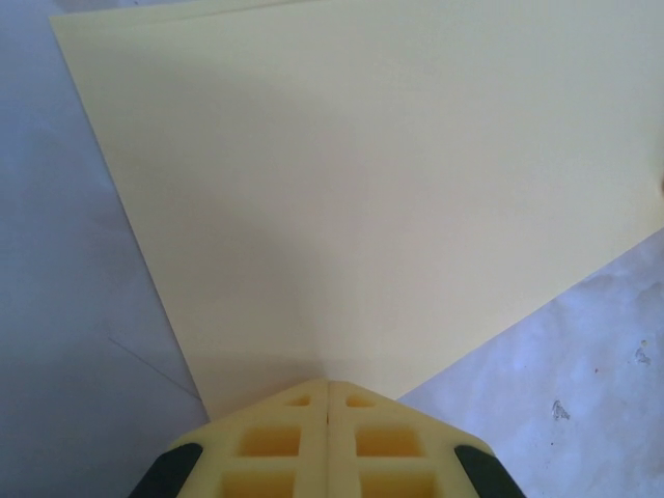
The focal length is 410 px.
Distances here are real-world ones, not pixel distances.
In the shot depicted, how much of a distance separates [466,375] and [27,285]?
0.108 m

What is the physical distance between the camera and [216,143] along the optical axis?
7.8cm

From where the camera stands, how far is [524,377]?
13.0cm

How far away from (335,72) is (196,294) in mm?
55

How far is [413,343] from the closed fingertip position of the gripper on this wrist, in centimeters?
2.8

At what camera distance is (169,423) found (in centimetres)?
8.0

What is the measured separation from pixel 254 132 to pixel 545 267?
0.100m

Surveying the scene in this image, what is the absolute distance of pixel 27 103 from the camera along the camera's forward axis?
0.064 meters

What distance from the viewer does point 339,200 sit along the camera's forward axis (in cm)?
9.2

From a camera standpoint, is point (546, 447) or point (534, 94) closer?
point (534, 94)

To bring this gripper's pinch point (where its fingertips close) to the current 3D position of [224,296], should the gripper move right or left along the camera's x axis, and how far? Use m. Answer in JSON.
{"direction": "left", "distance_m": 0.021}

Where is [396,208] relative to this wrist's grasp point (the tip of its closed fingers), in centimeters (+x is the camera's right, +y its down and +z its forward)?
(1.7, -4.5, 0.6)

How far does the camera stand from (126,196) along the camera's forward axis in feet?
0.236

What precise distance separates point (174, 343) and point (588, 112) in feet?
0.458

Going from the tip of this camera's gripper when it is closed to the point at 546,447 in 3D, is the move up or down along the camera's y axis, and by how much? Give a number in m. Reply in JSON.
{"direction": "down", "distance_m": 0.034}

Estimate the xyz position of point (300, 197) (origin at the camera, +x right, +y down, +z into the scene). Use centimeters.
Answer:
(-0.5, -1.2, 8.7)

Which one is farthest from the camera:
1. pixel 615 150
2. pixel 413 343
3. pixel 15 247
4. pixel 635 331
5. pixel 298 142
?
pixel 635 331

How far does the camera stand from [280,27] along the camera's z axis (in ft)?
0.266

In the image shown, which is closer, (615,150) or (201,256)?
(201,256)

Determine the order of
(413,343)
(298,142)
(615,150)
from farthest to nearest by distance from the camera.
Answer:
(615,150) → (413,343) → (298,142)

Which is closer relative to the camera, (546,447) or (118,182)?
(118,182)

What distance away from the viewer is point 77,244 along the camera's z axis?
0.227 ft

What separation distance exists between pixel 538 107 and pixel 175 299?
11.3 cm

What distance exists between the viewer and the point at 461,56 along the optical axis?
0.338 feet

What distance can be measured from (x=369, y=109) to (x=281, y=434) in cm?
7.0

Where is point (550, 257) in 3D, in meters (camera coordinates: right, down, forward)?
(0.072, 0.002, 0.129)

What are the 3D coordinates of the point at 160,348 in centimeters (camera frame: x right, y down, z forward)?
(-3.1, 1.8, 7.8)
